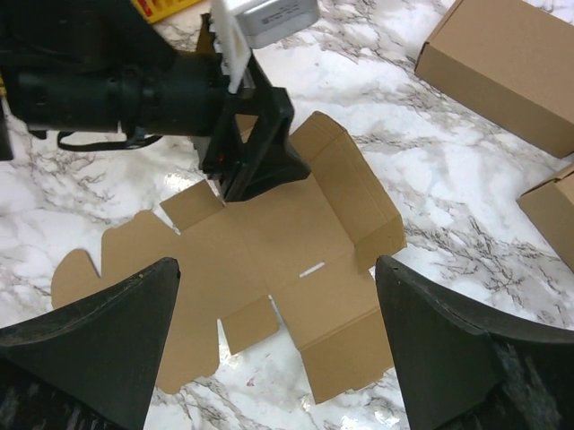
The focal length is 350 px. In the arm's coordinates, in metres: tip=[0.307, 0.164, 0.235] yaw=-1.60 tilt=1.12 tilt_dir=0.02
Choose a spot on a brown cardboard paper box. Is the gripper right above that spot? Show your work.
Brown cardboard paper box: at (249, 251)
Spot straight below the gripper: (307, 288)
Offset right in the image ~ -0.061 m
Offset up in the image ~ 0.040 m
Image right, in the arm's axes = (cos(yaw), sin(yaw)) = (cos(-1.60), sin(-1.60)) = (-0.029, -1.000)
Image up, in the arm's axes = (-sin(yaw), cos(yaw)) = (1.000, -0.029)
Move = offset right * image right + offset up * image up = -0.061 * (-0.029, -1.000) + 0.040 * (1.000, -0.029) = (0.042, 0.060) m
Target = tip + move = (0.307, 0.164) + (0.042, 0.060) = (0.349, 0.224) m
Length of the move = sqrt(0.042**2 + 0.060**2) = 0.073 m
Lined up (within 0.02 m)? 0.073 >= 0.02, so no
